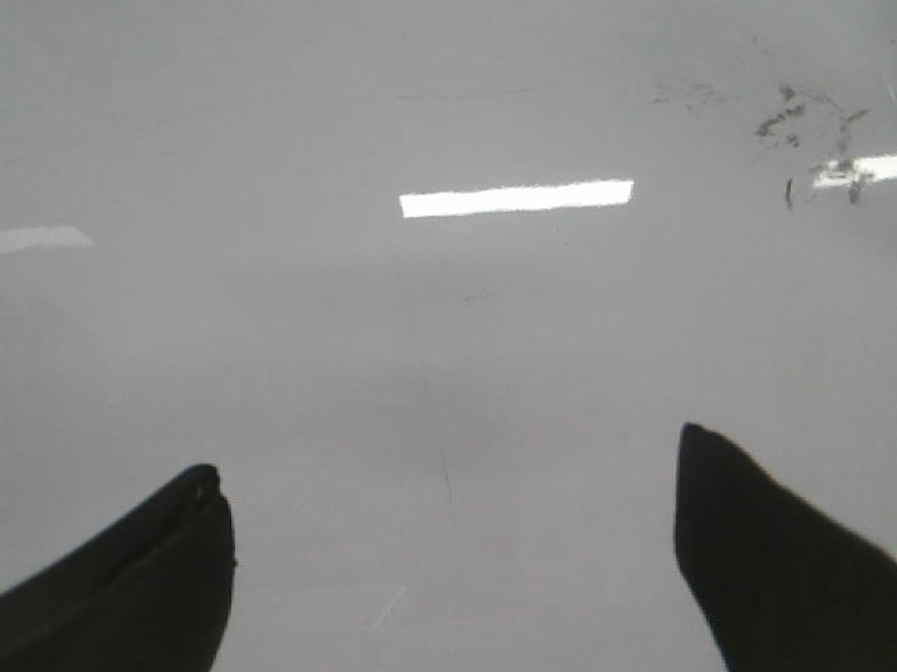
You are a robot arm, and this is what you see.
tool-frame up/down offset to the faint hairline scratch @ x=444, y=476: 12.1 centimetres down
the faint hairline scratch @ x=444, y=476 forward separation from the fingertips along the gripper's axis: 19.4 centimetres
